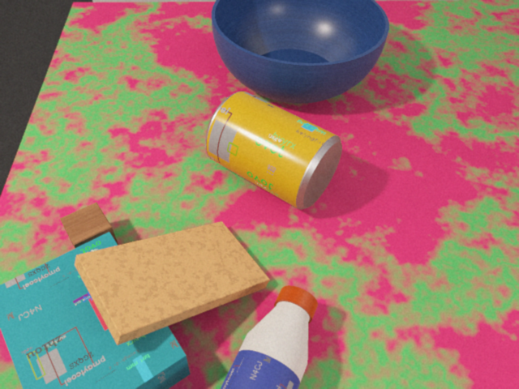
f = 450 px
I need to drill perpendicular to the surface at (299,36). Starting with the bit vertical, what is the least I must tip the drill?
Roughly 41°
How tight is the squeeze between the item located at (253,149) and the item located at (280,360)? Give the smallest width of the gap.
Roughly 0.082m
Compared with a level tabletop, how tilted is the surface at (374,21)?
Roughly 85°
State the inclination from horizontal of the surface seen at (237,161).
Roughly 85°
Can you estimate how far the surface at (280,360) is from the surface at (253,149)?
Roughly 0.180m
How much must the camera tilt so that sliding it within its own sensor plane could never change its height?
Roughly 41°
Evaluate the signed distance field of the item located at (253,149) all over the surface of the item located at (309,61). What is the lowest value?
Roughly 0.029m
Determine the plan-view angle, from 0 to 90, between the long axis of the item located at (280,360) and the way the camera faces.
Roughly 22°
